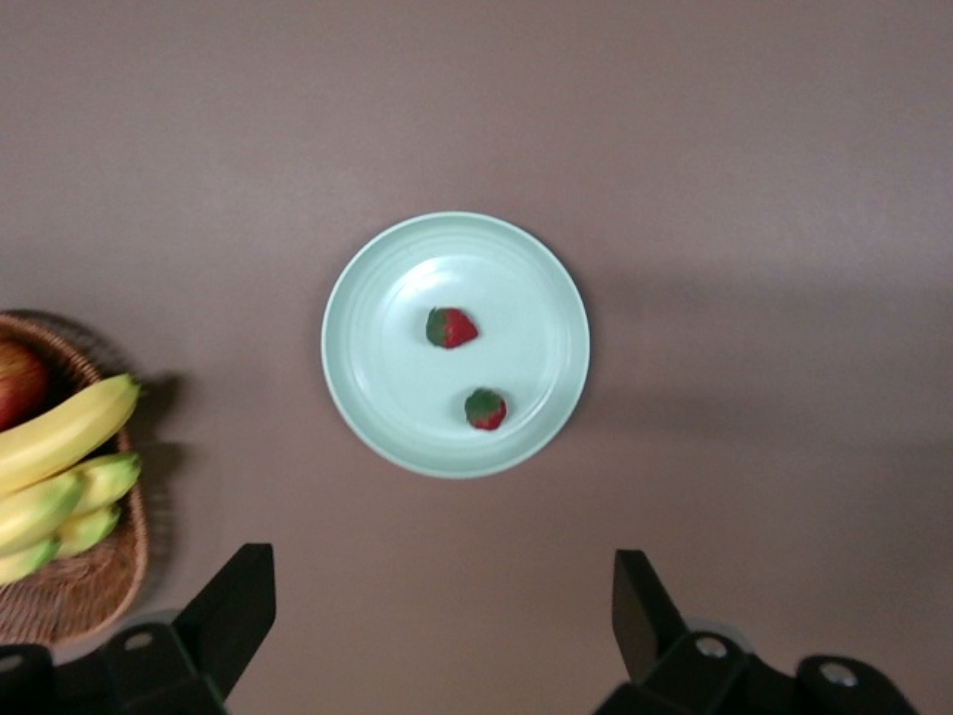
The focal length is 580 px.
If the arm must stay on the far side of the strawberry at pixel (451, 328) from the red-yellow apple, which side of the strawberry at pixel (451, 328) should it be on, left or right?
Right.
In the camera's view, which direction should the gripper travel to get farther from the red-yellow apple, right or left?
Right.
